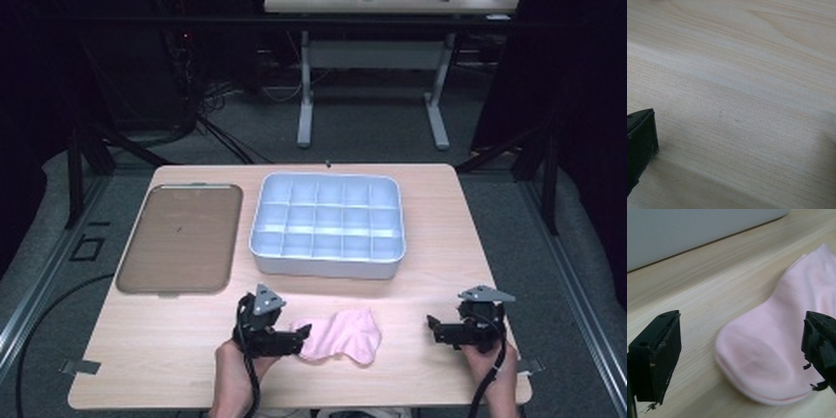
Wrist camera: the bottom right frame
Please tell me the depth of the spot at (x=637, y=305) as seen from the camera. 16.9 centimeters
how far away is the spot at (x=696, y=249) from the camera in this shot 21.3 centimeters
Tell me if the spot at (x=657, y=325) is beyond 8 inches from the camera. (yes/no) No
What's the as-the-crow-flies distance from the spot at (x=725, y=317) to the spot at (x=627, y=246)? 10.4 centimeters
